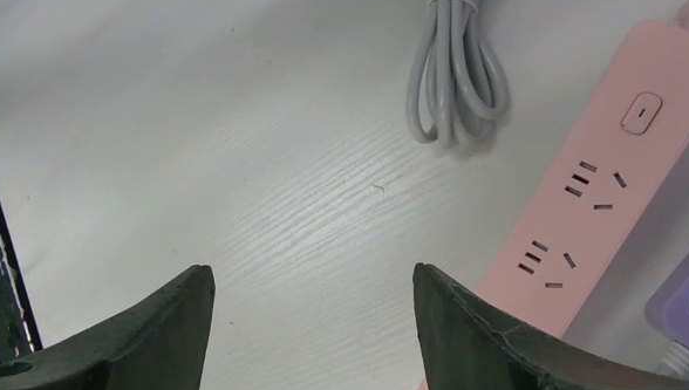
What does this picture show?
A gripper's two dark fingers over a pale tabletop, with a pink power strip and a bundled grey cable on it.
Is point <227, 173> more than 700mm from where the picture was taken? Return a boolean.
False
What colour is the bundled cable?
The cable is grey.
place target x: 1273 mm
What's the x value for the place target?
The place target x is 1273 mm.
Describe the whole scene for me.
Two black gripper fingers reach in from the bottom of the view over a light, faintly grained surface. A coiled grey cable is at the top, and a pink power strip lies diagonally on the right with a purple object partly visible beside it. A dark-edged item is cut off at the left.
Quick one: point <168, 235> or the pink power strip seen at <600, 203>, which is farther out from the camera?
point <168, 235>
